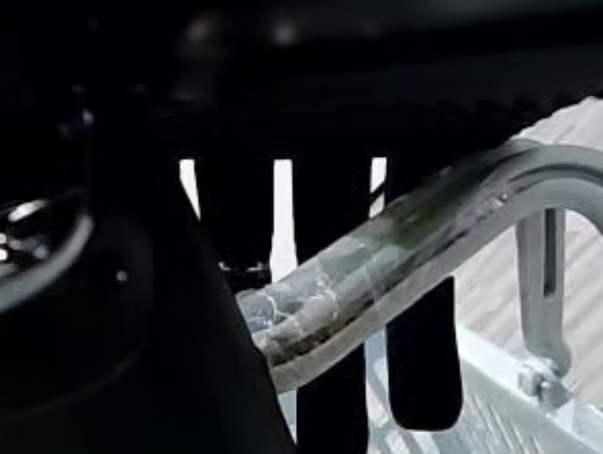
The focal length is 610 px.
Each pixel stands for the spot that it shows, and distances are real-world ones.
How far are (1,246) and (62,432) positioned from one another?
0.018 meters

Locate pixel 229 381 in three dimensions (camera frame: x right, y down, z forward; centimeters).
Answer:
(-0.8, 1.7, 6.5)

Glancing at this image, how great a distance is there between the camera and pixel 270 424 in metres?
0.070

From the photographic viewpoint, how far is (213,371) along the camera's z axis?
6.3 cm

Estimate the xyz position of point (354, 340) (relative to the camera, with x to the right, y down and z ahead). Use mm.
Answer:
(8, 17, 93)

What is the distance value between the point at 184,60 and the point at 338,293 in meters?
0.044

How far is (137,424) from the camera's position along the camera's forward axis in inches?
2.31

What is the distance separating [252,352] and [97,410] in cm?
1.9

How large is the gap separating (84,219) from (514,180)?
2.80 inches

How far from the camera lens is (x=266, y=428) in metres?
0.069

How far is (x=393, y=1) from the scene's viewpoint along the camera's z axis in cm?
5.7

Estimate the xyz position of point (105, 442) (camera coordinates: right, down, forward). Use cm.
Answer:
(-2.0, 2.1, 5.8)

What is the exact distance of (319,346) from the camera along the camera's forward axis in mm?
90

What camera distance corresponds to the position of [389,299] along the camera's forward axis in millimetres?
94

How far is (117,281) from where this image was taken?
56 millimetres

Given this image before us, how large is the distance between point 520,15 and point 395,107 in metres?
0.014

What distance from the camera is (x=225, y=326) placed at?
65mm
